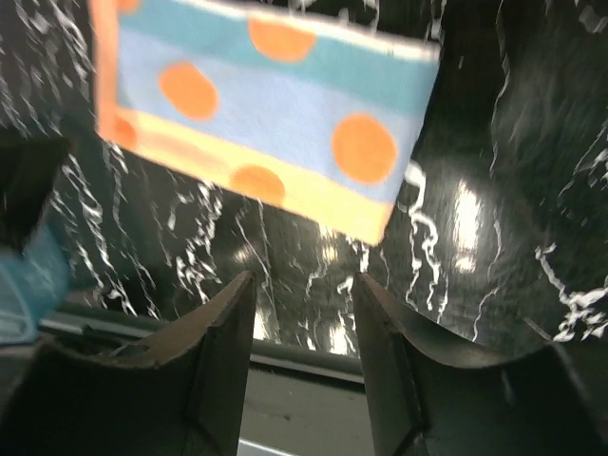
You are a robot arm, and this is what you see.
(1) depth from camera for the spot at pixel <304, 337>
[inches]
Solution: 13.9 inches
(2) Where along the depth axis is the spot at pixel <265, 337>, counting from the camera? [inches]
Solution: 14.7 inches
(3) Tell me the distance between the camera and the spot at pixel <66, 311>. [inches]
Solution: 19.4 inches
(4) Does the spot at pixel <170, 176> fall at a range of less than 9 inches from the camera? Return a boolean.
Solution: False
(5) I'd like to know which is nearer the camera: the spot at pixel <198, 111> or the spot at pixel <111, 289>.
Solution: The spot at pixel <198, 111>
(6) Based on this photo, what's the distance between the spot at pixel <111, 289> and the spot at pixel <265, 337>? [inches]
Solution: 8.0 inches
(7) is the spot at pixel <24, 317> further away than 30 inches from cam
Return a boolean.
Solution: False
